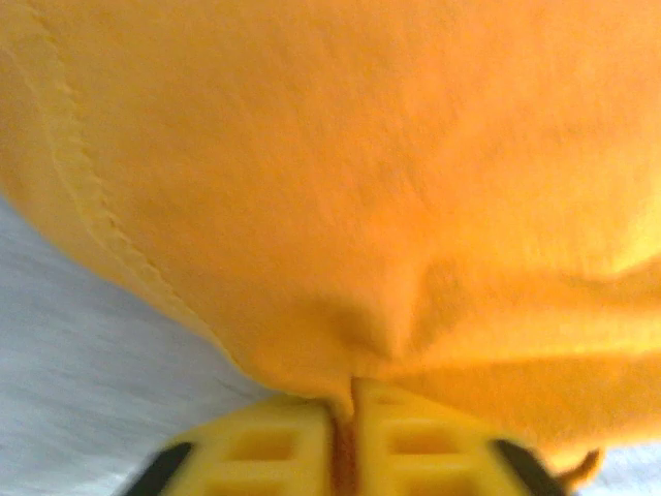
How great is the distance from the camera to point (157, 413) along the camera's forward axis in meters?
0.086

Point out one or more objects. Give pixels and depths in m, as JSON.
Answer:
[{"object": "shirt", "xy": [341, 165], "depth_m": 0.079}]

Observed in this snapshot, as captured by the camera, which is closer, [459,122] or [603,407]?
[459,122]

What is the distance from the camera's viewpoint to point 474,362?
100 mm

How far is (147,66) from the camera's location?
2.61 inches

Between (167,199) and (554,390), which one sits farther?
(554,390)

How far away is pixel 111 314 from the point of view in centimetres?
7.6

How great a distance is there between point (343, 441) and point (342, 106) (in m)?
0.063

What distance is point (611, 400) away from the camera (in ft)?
0.365

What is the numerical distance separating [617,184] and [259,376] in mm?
94

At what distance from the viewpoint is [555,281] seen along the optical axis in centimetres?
10.0

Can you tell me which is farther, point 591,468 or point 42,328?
point 591,468

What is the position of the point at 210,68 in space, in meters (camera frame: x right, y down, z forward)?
(-0.021, -0.031, 0.069)

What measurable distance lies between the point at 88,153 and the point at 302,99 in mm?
37

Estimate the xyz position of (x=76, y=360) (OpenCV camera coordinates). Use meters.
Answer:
(-0.050, 0.021, 0.077)

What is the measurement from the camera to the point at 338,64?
0.239 ft

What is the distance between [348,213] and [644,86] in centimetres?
7.3

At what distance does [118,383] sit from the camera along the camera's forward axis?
3.19 inches
